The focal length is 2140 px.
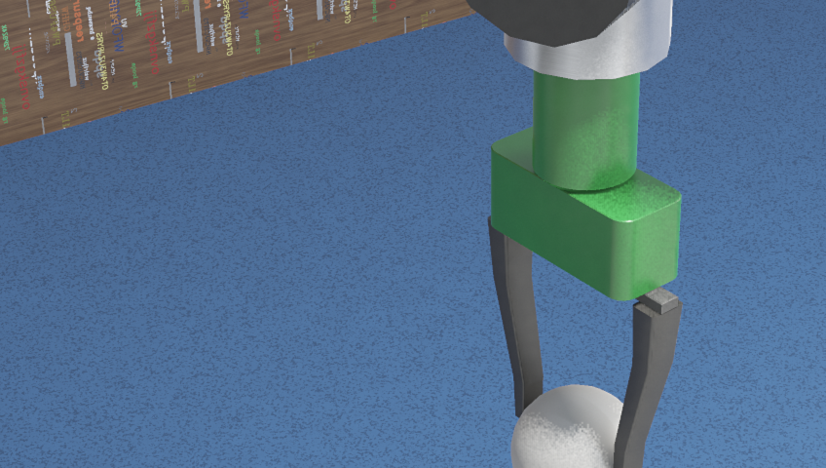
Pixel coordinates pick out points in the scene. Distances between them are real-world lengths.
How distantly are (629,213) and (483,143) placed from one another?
8.962 ft

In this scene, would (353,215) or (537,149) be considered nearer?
(537,149)

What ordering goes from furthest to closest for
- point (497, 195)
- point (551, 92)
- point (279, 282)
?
point (279, 282) → point (497, 195) → point (551, 92)

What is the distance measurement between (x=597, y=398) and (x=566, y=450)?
0.034m

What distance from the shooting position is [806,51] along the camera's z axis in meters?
3.975

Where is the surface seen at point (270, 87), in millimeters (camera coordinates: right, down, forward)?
(-260, -267, 3900)

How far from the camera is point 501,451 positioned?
2.929 m

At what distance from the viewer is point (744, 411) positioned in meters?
2.995

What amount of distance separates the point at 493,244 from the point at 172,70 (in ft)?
9.307

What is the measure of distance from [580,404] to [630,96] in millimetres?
177

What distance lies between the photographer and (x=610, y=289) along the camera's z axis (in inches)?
38.62

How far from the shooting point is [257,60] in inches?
154.82

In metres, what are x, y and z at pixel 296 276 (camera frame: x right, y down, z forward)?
(-0.181, 0.066, 3.334)

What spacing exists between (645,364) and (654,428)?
6.535ft

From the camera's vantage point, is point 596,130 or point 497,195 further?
point 497,195

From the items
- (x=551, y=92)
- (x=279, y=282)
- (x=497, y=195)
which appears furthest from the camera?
(x=279, y=282)

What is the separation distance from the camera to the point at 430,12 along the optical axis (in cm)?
409.2

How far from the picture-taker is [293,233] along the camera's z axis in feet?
11.310

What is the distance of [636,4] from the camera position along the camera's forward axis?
36.29 inches

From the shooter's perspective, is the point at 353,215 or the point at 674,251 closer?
the point at 674,251

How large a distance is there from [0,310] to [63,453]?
399 millimetres

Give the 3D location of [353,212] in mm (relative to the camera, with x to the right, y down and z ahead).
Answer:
(-98, -36, 3502)

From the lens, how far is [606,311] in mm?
3226
